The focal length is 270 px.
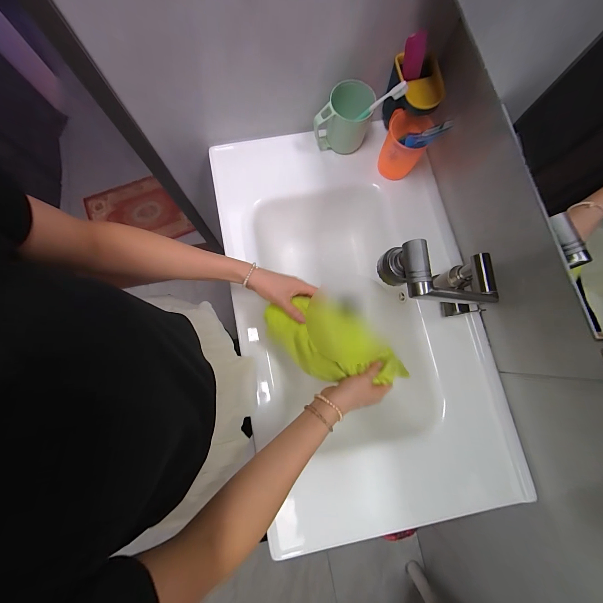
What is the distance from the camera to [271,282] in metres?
0.409

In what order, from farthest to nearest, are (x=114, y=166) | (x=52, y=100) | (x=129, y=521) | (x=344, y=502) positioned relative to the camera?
(x=114, y=166), (x=52, y=100), (x=344, y=502), (x=129, y=521)

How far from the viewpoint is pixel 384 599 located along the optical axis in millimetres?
1168

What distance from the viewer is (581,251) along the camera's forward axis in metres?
0.305

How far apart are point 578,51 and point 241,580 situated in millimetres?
2260

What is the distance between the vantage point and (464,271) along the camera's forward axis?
1.465 ft

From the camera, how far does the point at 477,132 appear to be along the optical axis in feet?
1.613

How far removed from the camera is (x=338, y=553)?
1.284 metres

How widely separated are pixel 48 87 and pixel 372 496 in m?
2.256

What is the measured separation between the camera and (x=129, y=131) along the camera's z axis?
0.499 metres

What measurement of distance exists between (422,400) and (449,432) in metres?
0.073

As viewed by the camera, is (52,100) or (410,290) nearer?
(410,290)

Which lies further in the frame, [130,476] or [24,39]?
[24,39]

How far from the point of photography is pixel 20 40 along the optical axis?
4.014 ft

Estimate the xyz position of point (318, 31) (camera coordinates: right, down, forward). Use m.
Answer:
(0.030, -0.479, 0.473)

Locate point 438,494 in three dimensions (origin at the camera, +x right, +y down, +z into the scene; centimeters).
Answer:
(24.6, 34.8, 47.9)

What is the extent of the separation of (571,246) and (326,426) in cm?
36.4

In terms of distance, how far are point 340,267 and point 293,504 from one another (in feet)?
1.644

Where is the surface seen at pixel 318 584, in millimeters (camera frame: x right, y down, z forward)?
(82, 1325, 1247)

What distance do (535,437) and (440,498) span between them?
0.644 feet

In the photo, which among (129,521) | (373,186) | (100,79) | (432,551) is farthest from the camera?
(432,551)

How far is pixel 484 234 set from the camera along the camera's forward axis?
0.512 meters

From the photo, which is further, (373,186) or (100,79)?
(373,186)
